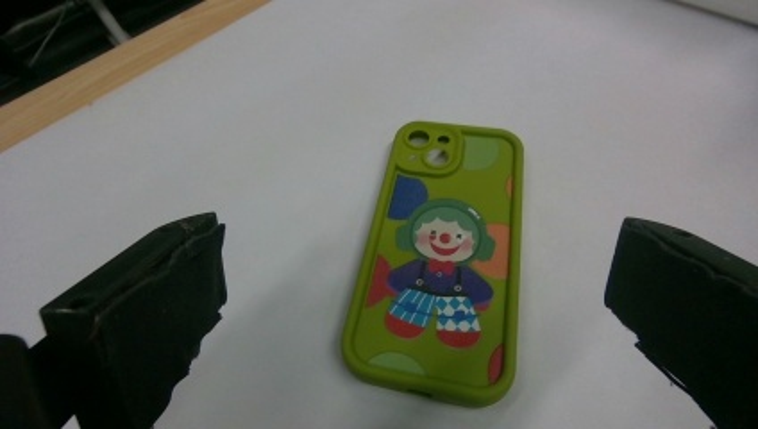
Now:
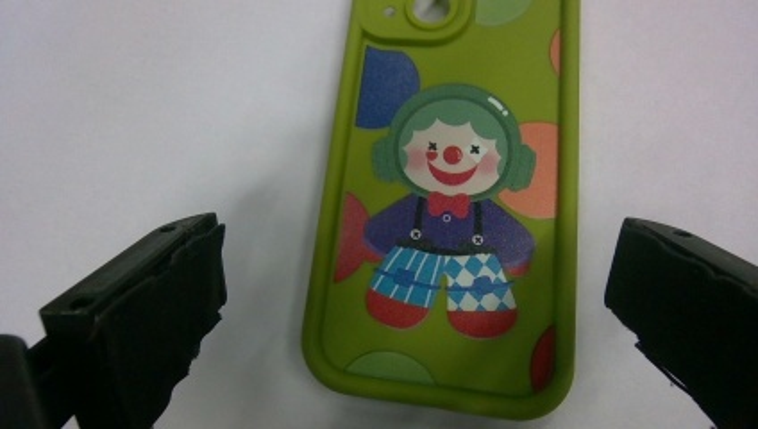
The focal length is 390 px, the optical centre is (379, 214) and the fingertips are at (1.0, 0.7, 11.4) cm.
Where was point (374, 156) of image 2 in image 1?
[397, 235]
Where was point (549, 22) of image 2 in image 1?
[505, 171]
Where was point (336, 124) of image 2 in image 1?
[375, 215]
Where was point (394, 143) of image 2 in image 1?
[410, 229]
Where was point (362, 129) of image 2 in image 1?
[391, 219]
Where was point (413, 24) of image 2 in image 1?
[426, 165]
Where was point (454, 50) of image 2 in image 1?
[450, 181]
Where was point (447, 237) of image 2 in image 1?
[439, 285]
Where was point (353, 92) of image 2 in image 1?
[387, 198]
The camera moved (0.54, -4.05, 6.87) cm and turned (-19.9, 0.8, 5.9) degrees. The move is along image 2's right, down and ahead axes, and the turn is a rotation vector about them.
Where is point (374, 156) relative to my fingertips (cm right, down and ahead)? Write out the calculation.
Same point in image 1: (397, 235)
Lens distortion: small
With the camera's turn undone = (397, 235) rotated by (19.9, -0.8, -5.9) degrees = (387, 95)
Disparity in y = 95 − 156 = -61 px
Pixels from centre = 95 − 214 = -119 px
Depth = (focal length × move down − pixels from centre × move ahead) ÷ disparity = (390 × (-4.05) − (-119) × 6.87) ÷ (-61) = (-1579.5 − (-817.53)) ÷ (-61) = -761.97 ÷ (-61) = 12.5 cm
Right of the camera = (x − centre x) × depth ÷ focal length = (374 − 379) × 12.5 ÷ 390 = -0.2 cm
Down from the camera = (y − centre y) × depth ÷ focal length = (156 − 214) × 12.5 ÷ 390 = -1.9 cm
Offset = (right, down, depth) − fingertips = (-0.2, -1.9, 12.5) − (1.0, 0.7, 11.4) = (-1.2, -2.6, 1.1) cm
Between the fingers? no
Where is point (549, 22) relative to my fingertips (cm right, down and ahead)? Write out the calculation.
Same point in image 1: (505, 171)
Lens distortion: small
With the camera's turn undone = (505, 171) rotated by (19.9, -0.8, -5.9) degrees = (500, 8)
Disparity in x = 500 − 549 = -49 px
Pixels from centre = 500 − 379 = 121 px
Depth = (focal length × move right − pixels from centre × move ahead) ÷ disparity = (390 × 0.54 − 121 × 6.87) ÷ (-49) = (210.6 − 831.27) ÷ (-49) = -620.67 ÷ (-49) = 12.7 cm
Right of the camera = (x − centre x) × depth ÷ focal length = (549 − 379) × 12.7 ÷ 390 = 5.5 cm
Down from the camera = (y − centre y) × depth ÷ focal length = (22 − 214) × 12.7 ÷ 390 = -6.3 cm
Offset = (right, down, depth) − fingertips = (5.5, -6.3, 12.7) − (1.0, 0.7, 11.4) = (4.5, -7.0, 1.3) cm
Between the fingers? no
